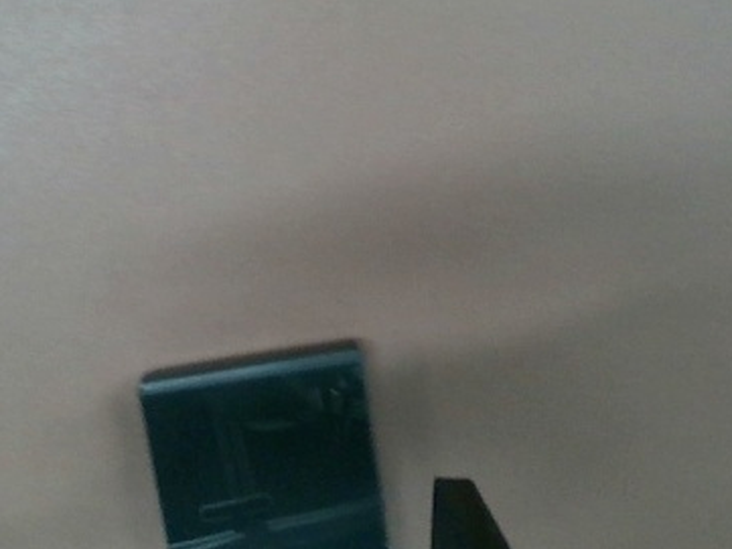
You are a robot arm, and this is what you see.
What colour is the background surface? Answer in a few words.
Greyish beige
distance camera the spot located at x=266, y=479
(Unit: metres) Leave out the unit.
0.253
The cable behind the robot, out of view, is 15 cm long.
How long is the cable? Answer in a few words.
15 cm
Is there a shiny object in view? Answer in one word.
Yes
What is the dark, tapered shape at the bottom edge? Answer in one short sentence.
It looks like the tip of a gripper finger.
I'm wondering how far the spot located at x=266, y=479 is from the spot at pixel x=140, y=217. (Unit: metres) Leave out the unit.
0.093
